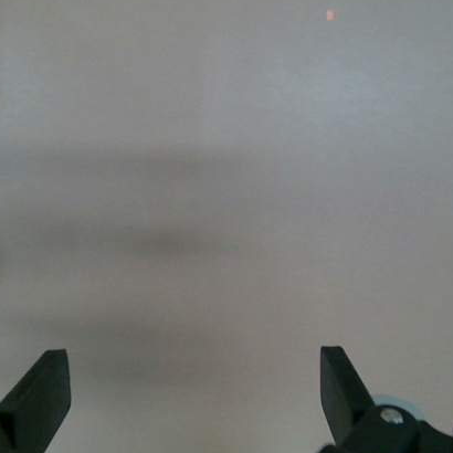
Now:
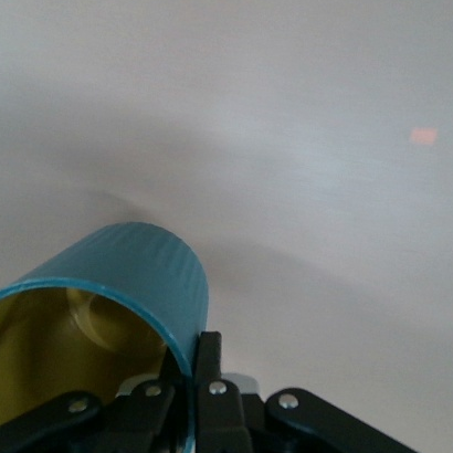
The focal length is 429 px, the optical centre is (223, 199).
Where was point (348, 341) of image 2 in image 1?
[324, 150]
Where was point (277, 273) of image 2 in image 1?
[271, 122]
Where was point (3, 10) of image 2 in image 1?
[79, 21]
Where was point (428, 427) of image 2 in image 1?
[388, 189]
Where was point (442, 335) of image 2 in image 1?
[380, 130]
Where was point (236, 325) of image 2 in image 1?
[257, 159]
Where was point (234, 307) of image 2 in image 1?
[252, 149]
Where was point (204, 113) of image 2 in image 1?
[203, 42]
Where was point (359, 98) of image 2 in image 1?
[287, 5]
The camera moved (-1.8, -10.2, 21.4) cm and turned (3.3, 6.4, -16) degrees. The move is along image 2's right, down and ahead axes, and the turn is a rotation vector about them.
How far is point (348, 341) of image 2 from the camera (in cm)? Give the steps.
Same point in image 1: (324, 150)
Lens distortion: small
With the camera's turn undone = (324, 150) rotated by (-3.3, -6.4, 16) degrees = (281, 198)
Shift in y = 198 - 341 = -143 px
Pixels from centre = 198 - 199 = -1 px
Depth = (focal length × move down - pixels from centre × move ahead) / shift = (429 × (-10.2) - (-1) × 21.4) / (-143) = (-4375.8 - (-21.4)) / (-143) = -4354.4 / (-143) = 30.5 cm
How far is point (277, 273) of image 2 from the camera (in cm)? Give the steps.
Same point in image 1: (271, 122)
Lens distortion: small
With the camera's turn undone = (271, 122) rotated by (-3.3, -6.4, 16) degrees = (239, 157)
Shift in y = 157 - 273 = -116 px
Pixels from centre = 157 - 199 = -42 px
Depth = (focal length × move down - pixels from centre × move ahead) / shift = (429 × (-10.2) - (-42) × 21.4) / (-116) = (-4375.8 - (-898.8)) / (-116) = -3477 / (-116) = 30.0 cm
